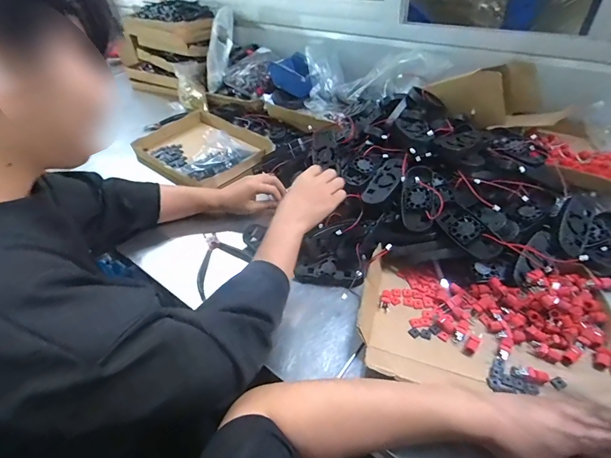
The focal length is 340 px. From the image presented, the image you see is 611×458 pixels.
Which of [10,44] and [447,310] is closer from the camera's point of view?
[10,44]

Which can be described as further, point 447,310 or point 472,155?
point 472,155

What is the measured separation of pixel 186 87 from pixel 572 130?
1.08m

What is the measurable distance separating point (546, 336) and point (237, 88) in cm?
104.2

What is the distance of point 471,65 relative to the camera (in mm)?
834

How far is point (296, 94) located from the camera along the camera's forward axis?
985 mm

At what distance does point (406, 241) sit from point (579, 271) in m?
0.26

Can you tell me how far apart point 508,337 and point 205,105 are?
3.520ft

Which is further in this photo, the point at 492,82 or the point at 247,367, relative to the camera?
the point at 492,82

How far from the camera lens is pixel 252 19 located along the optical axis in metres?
1.19

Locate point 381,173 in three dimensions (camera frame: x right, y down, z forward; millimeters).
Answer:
(137, -101, 617)

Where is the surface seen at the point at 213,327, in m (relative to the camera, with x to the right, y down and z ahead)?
(-0.106, 0.114, 0.394)

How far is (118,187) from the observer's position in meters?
0.66

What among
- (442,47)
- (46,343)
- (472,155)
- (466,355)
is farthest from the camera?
(442,47)

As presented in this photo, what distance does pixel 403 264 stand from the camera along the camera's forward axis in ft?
1.87

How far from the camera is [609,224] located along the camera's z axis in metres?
0.57

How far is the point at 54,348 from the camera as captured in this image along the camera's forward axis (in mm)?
253

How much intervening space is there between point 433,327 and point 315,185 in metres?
0.28

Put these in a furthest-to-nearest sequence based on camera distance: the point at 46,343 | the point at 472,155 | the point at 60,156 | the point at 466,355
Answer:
1. the point at 472,155
2. the point at 466,355
3. the point at 60,156
4. the point at 46,343

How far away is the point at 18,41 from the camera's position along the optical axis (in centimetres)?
26.8

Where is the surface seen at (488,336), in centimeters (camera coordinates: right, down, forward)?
(25.1, 14.7, 46.8)

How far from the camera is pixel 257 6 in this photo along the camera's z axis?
1149 millimetres

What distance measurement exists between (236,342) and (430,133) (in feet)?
1.56
